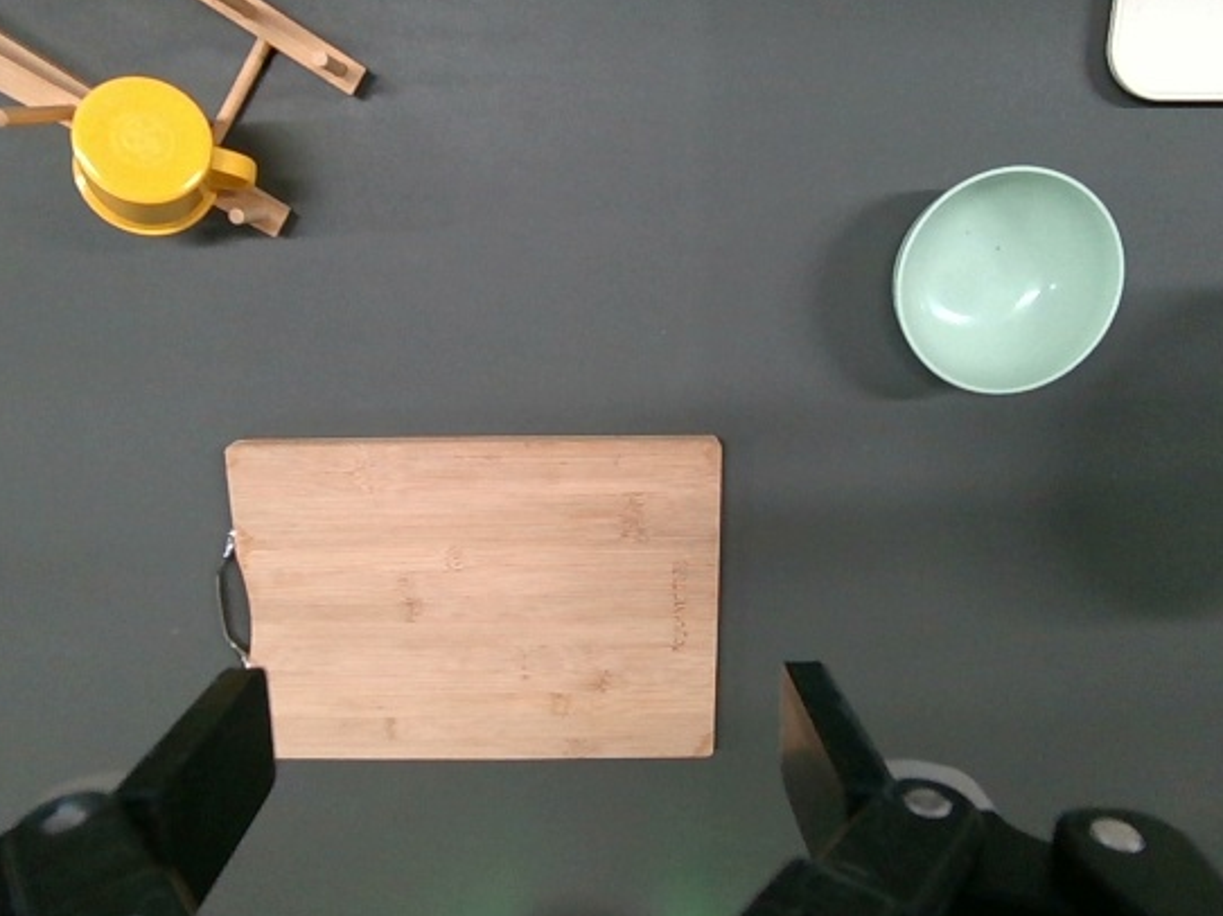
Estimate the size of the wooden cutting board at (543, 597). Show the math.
Physical size ≈ 32.4 cm
Edges: (249, 597), (716, 597)
Size in pixels = 716 - 249 = 467 px
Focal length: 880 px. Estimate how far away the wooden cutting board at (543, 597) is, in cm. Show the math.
Distance from the camera = focal length × physical size / size in pixels = 880 × 32.4 / 467 = 61.1 cm
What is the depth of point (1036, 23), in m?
0.531
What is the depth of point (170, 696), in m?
0.636
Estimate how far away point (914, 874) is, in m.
0.092
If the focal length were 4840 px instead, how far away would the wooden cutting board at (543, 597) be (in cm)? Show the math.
Distance from the camera = focal length × physical size / size in pixels = 4840 × 32.4 / 467 = 335.8 cm
